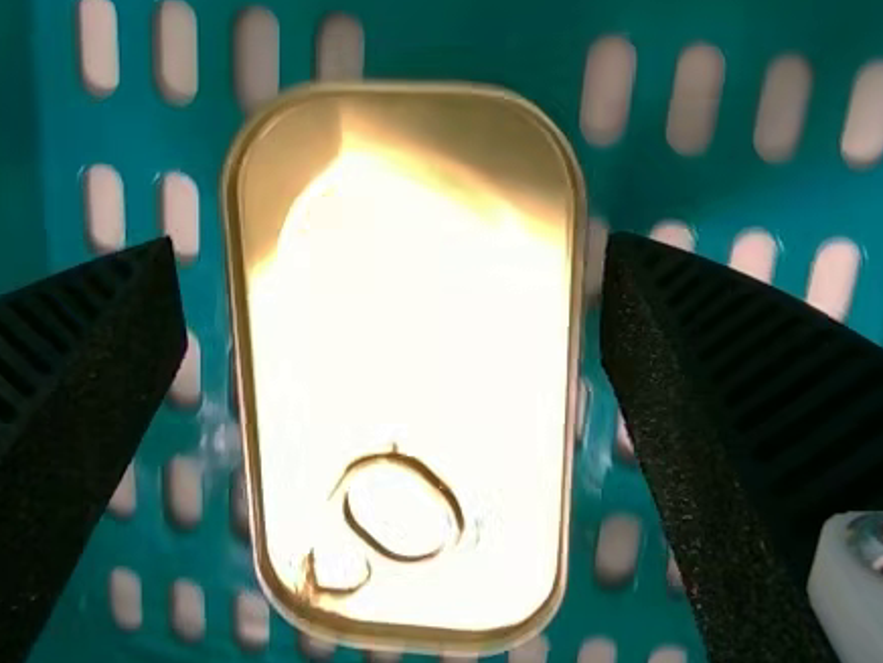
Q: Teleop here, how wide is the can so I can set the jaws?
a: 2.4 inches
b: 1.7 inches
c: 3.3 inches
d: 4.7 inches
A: a
